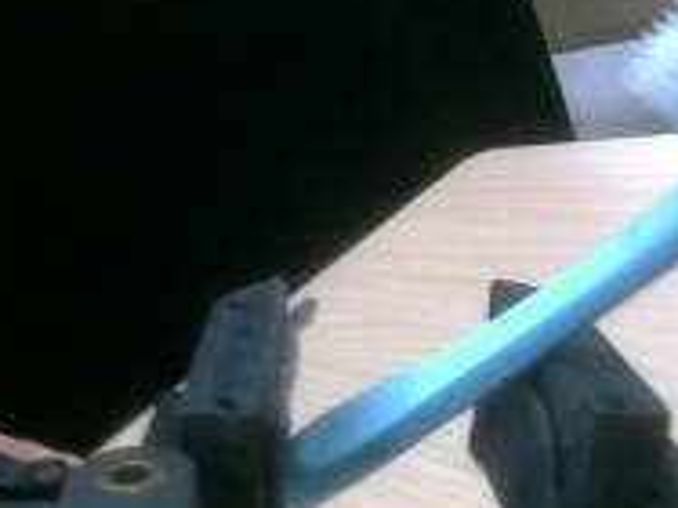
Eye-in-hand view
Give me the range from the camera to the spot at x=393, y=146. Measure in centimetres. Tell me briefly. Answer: The spot at x=393, y=146 lies at roughly 142.6 cm from the camera.
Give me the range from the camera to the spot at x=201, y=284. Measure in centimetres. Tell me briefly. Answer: The spot at x=201, y=284 lies at roughly 120.1 cm from the camera.
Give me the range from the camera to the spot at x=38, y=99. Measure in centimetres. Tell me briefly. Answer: The spot at x=38, y=99 lies at roughly 105.9 cm from the camera.
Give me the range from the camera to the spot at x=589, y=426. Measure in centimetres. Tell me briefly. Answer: The spot at x=589, y=426 lies at roughly 7.4 cm from the camera.
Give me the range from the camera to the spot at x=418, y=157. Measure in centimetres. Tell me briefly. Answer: The spot at x=418, y=157 lies at roughly 146.2 cm from the camera.
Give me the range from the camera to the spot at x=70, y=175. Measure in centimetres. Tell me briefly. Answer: The spot at x=70, y=175 lies at roughly 108.3 cm from the camera.
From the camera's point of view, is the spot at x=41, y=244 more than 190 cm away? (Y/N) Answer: N
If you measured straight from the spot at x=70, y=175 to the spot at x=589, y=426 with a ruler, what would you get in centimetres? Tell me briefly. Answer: The straight-line distance between the spot at x=70, y=175 and the spot at x=589, y=426 is 109.0 cm.
